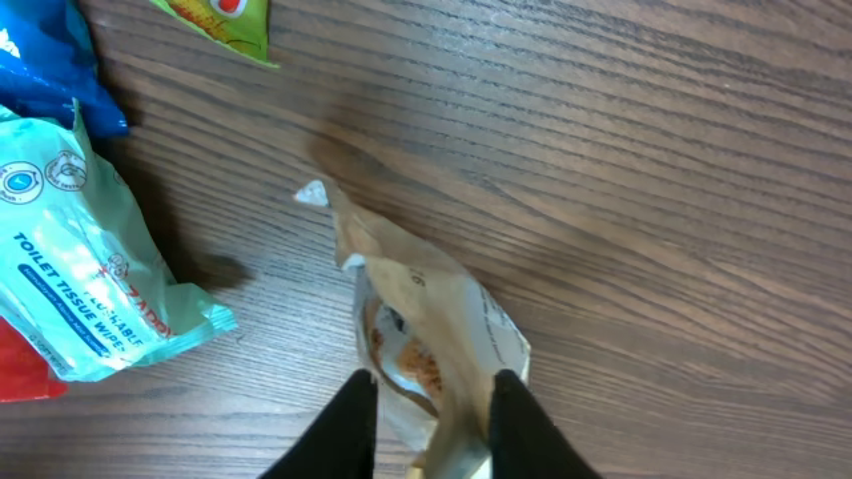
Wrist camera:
> Please estimate how far the teal wipes pack at (96,304) lies ahead of the gripper tips along its pointing axis. [cm] Answer in a sentence.
Depth-wise, along the approach, the teal wipes pack at (96,304) lies in front of the fingers by 6.6 cm.
> In order to align with the teal wipes pack at (96,304), should the arm translate left or right? Answer in a sentence.
Relative to the end effector, the teal wipes pack at (96,304) falls on the left.
